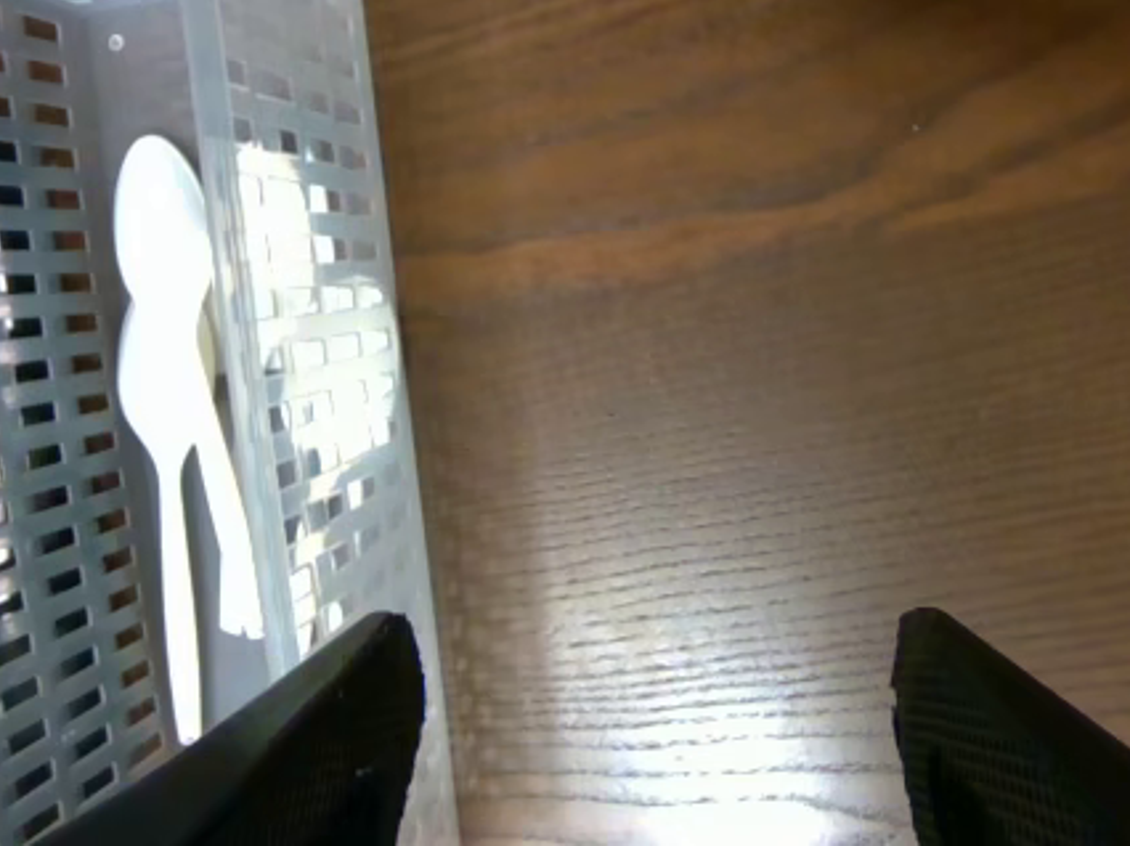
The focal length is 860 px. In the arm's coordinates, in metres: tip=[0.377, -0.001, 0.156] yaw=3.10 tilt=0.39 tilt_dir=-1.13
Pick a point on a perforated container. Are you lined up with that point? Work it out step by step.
Perforated container: pixel (41, 25)
Spot straight below the gripper: (750, 434)
Gap right in the image: about -0.234 m
Gap up in the image: about 0.128 m
Image right, in the arm's axes = (cos(yaw), sin(yaw)) = (cos(3.10), sin(3.10)) = (-0.999, 0.042)
Image up, in the arm's axes = (-sin(yaw), cos(yaw)) = (-0.042, -0.999)
Move = gap right * image right + gap up * image up = -0.234 * (-0.999, 0.042) + 0.128 * (-0.042, -0.999) = (0.228, -0.138) m
Target = tip + move = (0.377, -0.001) + (0.228, -0.138) = (0.605, -0.139) m
Length of the move = sqrt(0.228^2 + (-0.138)^2) = 0.267 m
Lined up (within 0.02 m)? 0.267 >= 0.02, so no
